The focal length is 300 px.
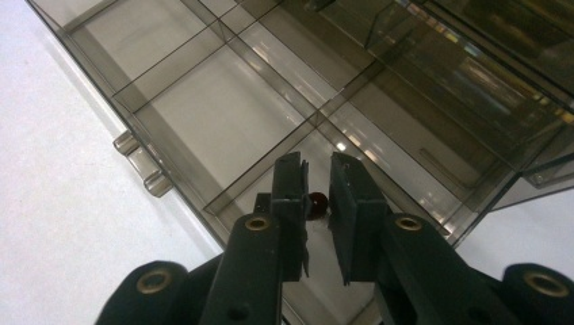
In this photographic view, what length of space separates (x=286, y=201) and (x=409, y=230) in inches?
1.15

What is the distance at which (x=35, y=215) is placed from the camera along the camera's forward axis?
0.456ft

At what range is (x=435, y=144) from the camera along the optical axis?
0.467ft

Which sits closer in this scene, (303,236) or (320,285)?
(303,236)

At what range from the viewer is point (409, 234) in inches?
2.58

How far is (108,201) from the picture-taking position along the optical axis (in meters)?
0.140

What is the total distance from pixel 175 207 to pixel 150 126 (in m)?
0.046

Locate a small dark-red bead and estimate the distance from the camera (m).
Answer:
(318,201), 0.092 m

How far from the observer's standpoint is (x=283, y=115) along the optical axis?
151 mm

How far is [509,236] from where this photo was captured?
0.129 m

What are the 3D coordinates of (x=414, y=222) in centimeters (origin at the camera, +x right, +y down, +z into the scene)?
(3.1, 1.4, 7.0)

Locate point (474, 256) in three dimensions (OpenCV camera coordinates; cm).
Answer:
(8.2, 4.1, 12.7)

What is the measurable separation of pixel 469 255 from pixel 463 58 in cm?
8.6

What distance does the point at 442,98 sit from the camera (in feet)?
0.341

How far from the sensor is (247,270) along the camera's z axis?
5.6 cm

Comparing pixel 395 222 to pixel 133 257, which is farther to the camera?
pixel 133 257

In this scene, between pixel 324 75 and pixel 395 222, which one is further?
pixel 324 75

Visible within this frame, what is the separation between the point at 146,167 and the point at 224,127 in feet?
0.137
